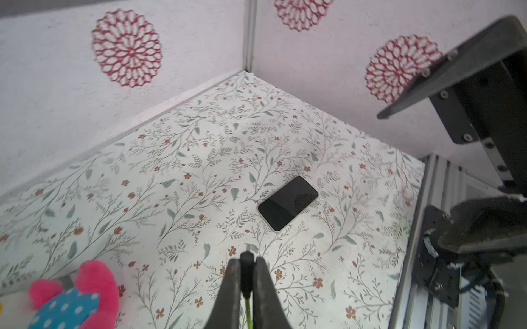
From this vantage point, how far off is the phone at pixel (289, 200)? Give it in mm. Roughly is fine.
About 416 mm.

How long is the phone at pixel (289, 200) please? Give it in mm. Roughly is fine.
About 136 mm.

